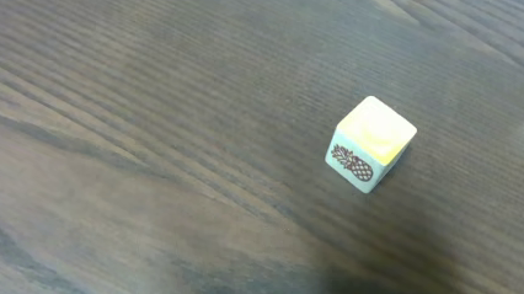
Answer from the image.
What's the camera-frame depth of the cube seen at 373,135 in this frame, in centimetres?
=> Approx. 18.3 cm.
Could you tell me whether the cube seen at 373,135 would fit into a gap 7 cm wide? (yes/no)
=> Yes.
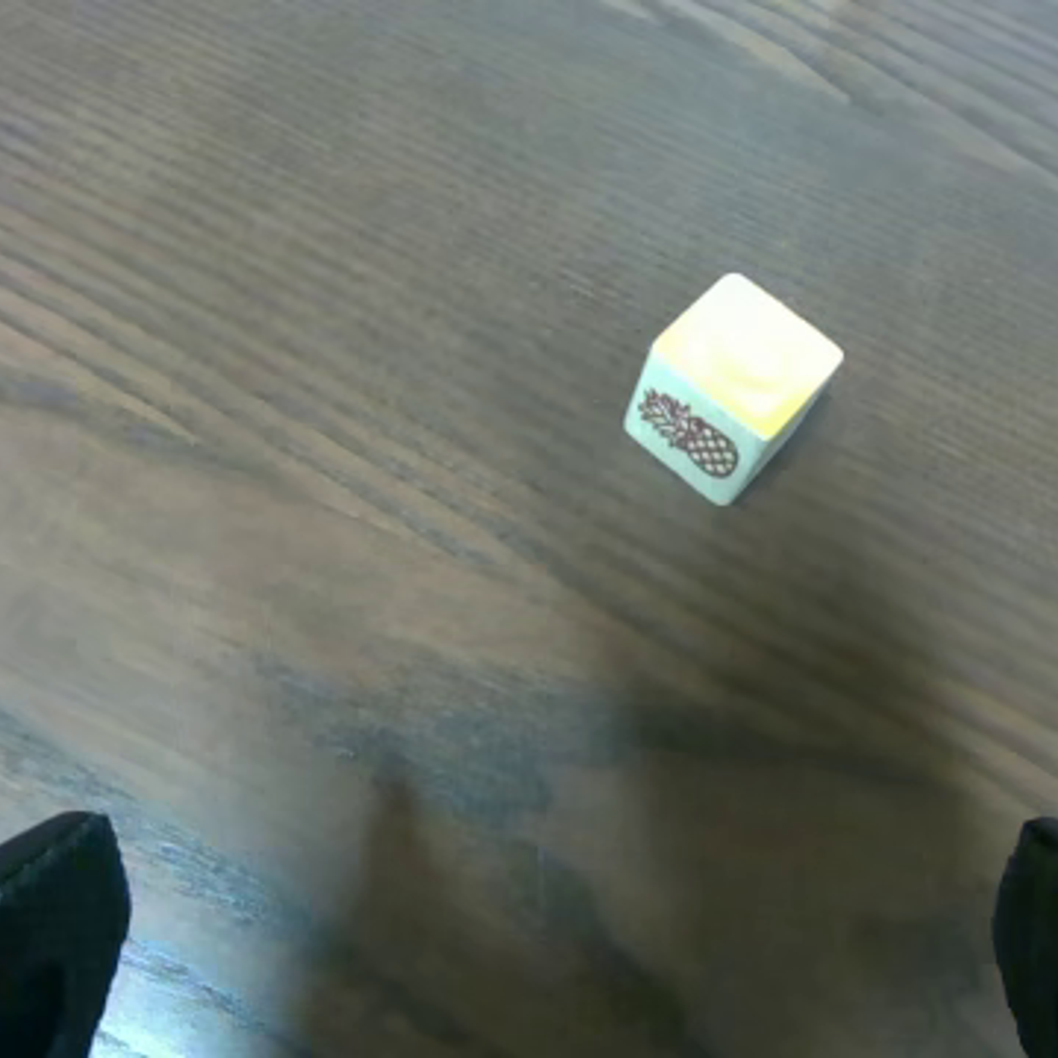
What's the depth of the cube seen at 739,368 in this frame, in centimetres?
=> Approx. 18.3 cm.
